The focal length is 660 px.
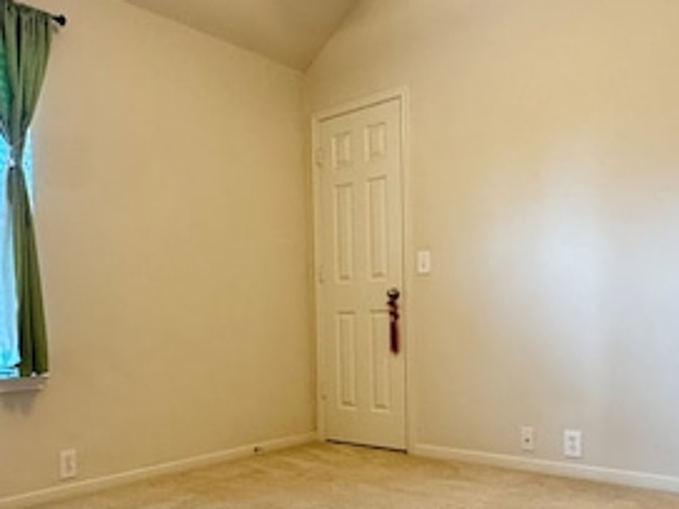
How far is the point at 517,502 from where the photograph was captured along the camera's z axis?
9.33 ft

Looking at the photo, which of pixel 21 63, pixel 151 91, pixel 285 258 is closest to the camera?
pixel 21 63

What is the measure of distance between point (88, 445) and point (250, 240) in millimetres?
1582

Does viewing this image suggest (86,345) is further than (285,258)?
No

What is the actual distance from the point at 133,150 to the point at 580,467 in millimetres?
2776

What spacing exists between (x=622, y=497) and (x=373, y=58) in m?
2.82

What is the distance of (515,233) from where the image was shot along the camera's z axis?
11.8 ft

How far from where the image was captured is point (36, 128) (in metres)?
3.09

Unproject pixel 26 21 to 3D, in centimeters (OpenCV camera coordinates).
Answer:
(-142, -102, 305)

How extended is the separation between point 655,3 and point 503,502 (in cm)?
231

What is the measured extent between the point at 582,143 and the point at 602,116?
0.47ft

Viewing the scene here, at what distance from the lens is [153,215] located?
3548mm

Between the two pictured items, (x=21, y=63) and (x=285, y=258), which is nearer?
(x=21, y=63)

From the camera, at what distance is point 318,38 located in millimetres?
4435

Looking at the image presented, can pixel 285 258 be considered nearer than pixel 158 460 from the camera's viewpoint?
No

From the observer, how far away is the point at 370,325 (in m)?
4.16

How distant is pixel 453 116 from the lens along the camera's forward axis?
3870 mm

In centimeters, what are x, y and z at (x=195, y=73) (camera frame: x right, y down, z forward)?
(-84, -99, 389)

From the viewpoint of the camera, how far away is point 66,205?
316 cm

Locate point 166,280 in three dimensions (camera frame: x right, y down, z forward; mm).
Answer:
(-965, 164, 3572)

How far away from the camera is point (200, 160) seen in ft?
12.6

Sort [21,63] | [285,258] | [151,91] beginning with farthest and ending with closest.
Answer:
1. [285,258]
2. [151,91]
3. [21,63]

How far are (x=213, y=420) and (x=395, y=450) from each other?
112 centimetres
